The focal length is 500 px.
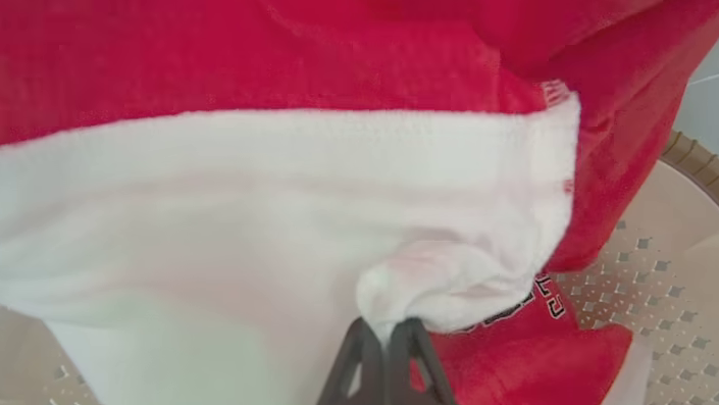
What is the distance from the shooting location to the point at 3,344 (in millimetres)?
166

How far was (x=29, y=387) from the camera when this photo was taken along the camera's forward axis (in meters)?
0.180

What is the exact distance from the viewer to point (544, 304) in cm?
19.7

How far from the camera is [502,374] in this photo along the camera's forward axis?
0.540ft

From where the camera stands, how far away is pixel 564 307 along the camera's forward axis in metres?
0.199

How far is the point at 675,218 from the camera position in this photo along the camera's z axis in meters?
0.171

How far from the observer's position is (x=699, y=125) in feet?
0.757

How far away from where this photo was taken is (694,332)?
177 millimetres

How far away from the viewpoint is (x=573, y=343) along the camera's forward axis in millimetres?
178
